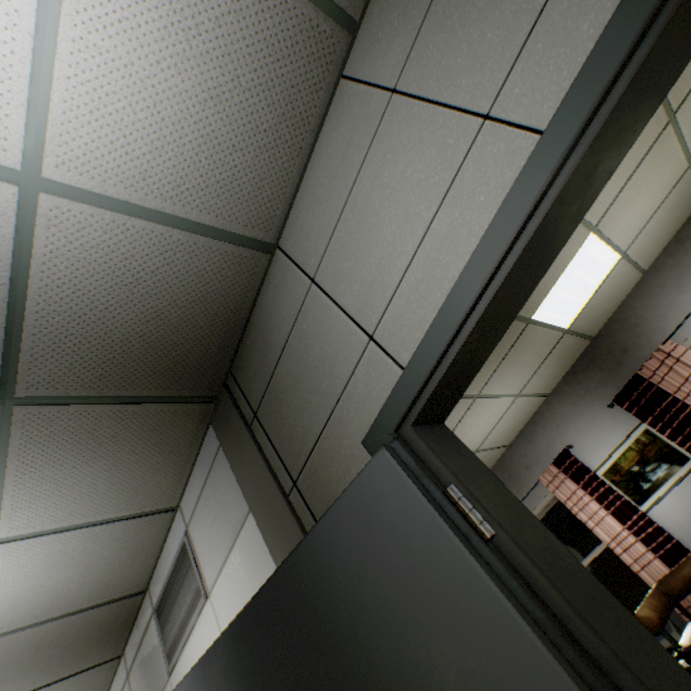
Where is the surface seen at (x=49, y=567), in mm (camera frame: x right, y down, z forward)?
(-1864, 1408, 2565)

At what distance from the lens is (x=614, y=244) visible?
13.5 ft

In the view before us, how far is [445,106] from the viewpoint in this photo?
1.38 m

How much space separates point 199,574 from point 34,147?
2.42 m

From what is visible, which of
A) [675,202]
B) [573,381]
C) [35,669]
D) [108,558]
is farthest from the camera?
[573,381]

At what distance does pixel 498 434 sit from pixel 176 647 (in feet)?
14.6

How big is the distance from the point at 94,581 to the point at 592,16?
12.9 feet

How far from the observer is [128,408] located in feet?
7.27

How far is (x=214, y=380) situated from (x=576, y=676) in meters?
2.09

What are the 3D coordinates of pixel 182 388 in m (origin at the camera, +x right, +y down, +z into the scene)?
(-0.92, 0.25, 2.32)

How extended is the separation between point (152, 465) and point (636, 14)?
2895 mm

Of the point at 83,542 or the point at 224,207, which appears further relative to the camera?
the point at 83,542

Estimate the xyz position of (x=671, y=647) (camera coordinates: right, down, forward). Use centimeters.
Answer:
(172, 159, 198)

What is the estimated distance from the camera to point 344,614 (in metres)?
1.22

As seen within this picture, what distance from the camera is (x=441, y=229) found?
135cm

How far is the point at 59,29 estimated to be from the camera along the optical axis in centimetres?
133

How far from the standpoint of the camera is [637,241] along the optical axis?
173 inches

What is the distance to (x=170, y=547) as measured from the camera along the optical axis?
2985mm

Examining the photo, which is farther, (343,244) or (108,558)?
(108,558)

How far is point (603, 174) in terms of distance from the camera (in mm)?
1124

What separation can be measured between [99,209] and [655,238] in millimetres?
5470

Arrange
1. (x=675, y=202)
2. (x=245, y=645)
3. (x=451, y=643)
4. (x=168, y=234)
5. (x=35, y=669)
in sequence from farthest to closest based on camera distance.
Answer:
(x=675, y=202) > (x=35, y=669) > (x=168, y=234) > (x=245, y=645) > (x=451, y=643)

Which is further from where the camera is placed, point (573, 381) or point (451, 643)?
point (573, 381)
